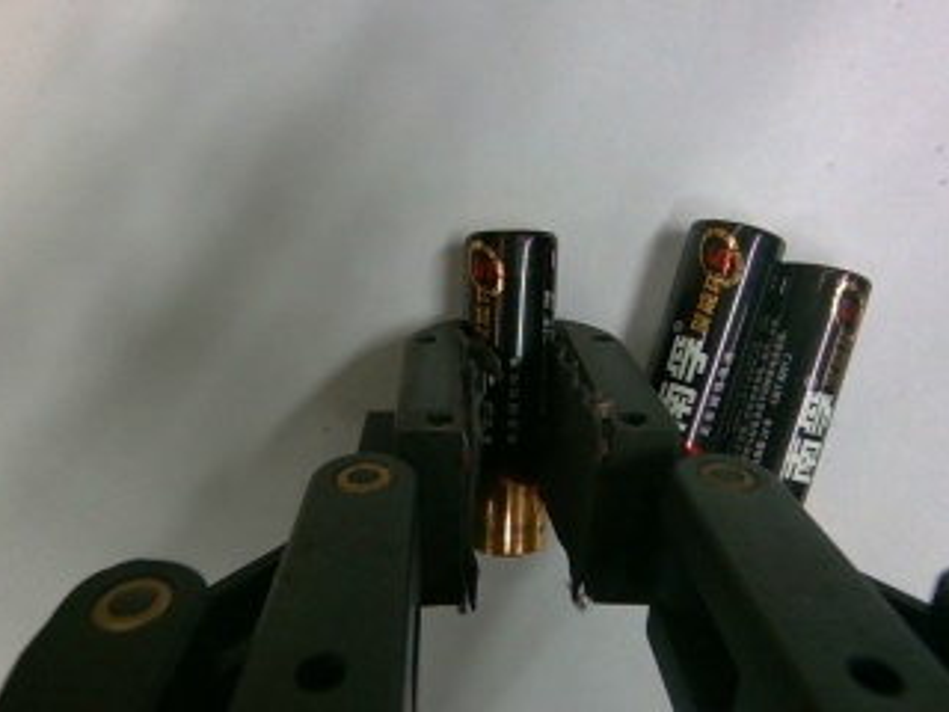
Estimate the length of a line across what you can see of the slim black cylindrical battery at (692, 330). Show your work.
True size ≈ 1.2 cm
Endpoints: (663, 321), (742, 346)
Size in the image = √((742 - 663)² + (346 - 321)²) = 83 px
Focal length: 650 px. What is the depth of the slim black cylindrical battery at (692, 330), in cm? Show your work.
Depth = focal length × true size / size in the image = 650 × 1.2 / 83 = 9.4 cm
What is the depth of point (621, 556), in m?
0.071
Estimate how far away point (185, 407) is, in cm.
11.1
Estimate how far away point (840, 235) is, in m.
0.105
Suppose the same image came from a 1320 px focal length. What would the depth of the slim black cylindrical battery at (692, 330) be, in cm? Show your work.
Depth = focal length × true size / size in the image = 1320 × 1.2 / 83 = 19.1 cm
